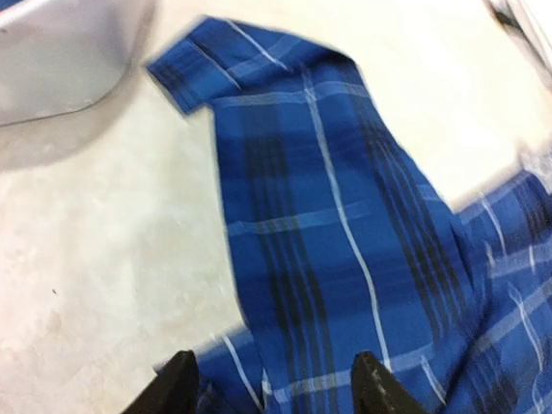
(1) How far does the surface at (164, 248) lie from the point of view of this shot, in inches? Round it. Reply in plain English.
Solution: The estimated depth of the surface at (164, 248) from the camera is 10 in.
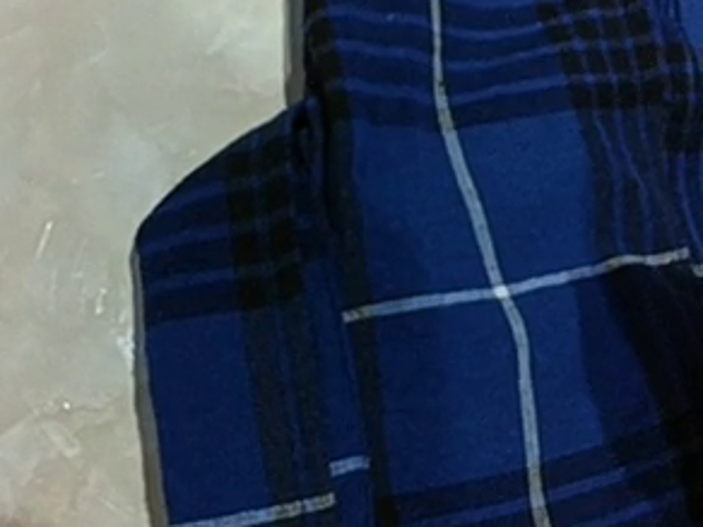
(2) How far does the surface at (511, 525) lie from the point of view of this shot, in inches? Round it. Reply in plain English.
Solution: The estimated depth of the surface at (511, 525) from the camera is 7 in.
